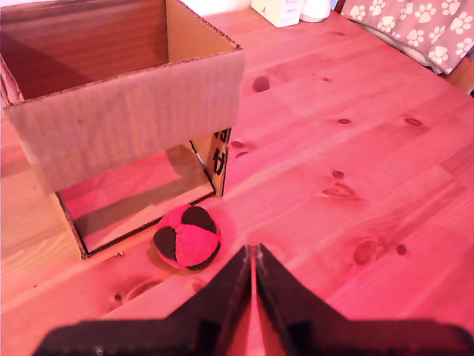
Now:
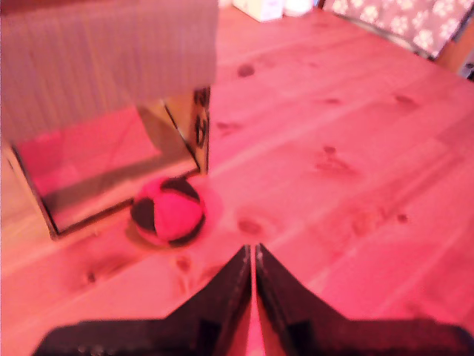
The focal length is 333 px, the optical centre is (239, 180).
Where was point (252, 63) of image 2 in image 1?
[268, 76]
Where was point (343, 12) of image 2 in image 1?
[360, 19]
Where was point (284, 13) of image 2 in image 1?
[301, 19]
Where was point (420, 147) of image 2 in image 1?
[424, 175]
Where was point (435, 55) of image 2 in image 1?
[448, 72]
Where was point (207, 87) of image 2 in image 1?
[229, 128]
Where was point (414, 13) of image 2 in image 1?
[431, 28]
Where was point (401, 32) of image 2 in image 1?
[416, 45]
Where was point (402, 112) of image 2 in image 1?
[410, 135]
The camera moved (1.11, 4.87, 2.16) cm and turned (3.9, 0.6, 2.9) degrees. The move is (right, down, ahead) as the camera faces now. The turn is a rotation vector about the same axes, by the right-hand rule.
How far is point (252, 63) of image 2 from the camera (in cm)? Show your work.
Match in image 1: (268, 76)
Lens distortion: small
Corrected for the turn = (268, 76) rotated by (-3.9, -0.6, -2.9) degrees = (259, 99)
Shift in y = 99 - 63 = 36 px
Pixels from centre = 99 - 180 = -81 px
Depth = (focal length * move down - pixels from centre * move ahead) / shift = (333 * 4.87 - (-81) * 2.16) / 36 = (1621.71 - (-174.96)) / 36 = 1796.67 / 36 = 49.9 cm
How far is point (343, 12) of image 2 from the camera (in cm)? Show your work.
Match in image 1: (360, 19)
Lens distortion: small
Corrected for the turn = (360, 19) rotated by (-3.9, -0.6, -2.9) degrees = (345, 41)
Shift in y = 41 - 12 = 29 px
Pixels from centre = 41 - 180 = -139 px
Depth = (focal length * move down - pixels from centre * move ahead) / shift = (333 * 4.87 - (-139) * 2.16) / 29 = (1621.71 - (-300.24)) / 29 = 1921.95 / 29 = 66.3 cm
